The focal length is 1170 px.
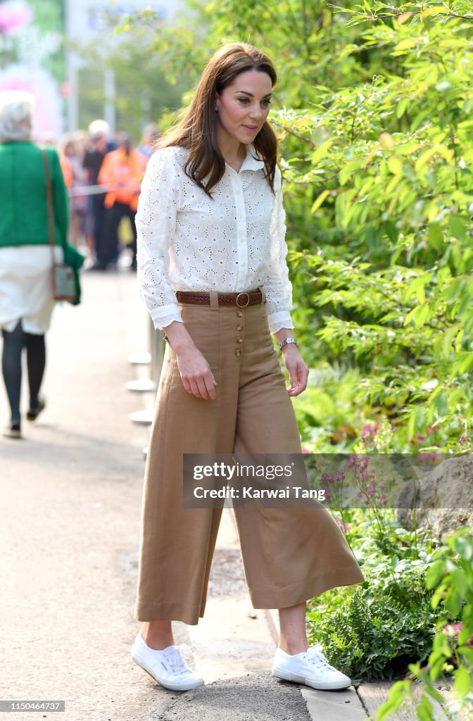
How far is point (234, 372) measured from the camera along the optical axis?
3.74m

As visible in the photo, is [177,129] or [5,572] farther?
[5,572]

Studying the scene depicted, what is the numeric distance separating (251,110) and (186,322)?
0.69 meters

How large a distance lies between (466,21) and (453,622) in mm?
1981

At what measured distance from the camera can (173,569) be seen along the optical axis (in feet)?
12.3

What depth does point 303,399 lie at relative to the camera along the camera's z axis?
23.1ft

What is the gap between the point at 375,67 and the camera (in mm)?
6594

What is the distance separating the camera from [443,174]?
8.76 ft

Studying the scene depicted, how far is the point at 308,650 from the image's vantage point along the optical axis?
378 cm

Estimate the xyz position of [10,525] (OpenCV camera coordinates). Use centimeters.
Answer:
(-108, 79, 563)

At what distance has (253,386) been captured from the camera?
381 centimetres

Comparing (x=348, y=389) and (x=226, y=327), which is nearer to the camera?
(x=226, y=327)

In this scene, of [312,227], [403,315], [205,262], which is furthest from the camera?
[312,227]

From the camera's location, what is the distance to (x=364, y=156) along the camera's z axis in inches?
118

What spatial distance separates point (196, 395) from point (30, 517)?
2386mm

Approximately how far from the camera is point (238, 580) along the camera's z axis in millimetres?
5055

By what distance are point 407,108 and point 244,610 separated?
7.78 ft

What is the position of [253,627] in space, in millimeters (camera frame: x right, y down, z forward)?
(67, 1035, 4555)

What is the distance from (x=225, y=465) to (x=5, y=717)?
3.36 ft

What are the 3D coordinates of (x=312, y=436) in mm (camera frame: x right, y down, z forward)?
(416, 416, 6441)

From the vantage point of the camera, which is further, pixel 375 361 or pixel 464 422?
pixel 375 361

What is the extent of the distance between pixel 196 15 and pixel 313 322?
37.8ft

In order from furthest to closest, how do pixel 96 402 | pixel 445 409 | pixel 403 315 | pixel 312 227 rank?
pixel 96 402
pixel 312 227
pixel 403 315
pixel 445 409
